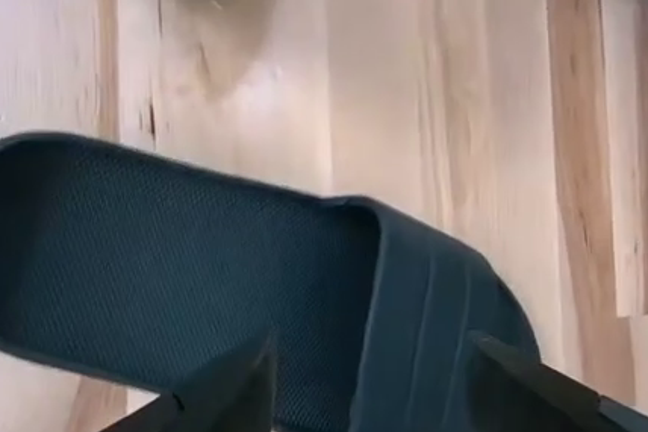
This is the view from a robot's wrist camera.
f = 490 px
Question: Right or left: which way to slide the gripper toward the strap at pixel x=429, y=350?
Answer: right

Question: Quick check: fingertips to the strap at pixel x=429, y=350, along the approach axis, how far, in cm? No need to be exact. Leave out the unit.
Answer: 6

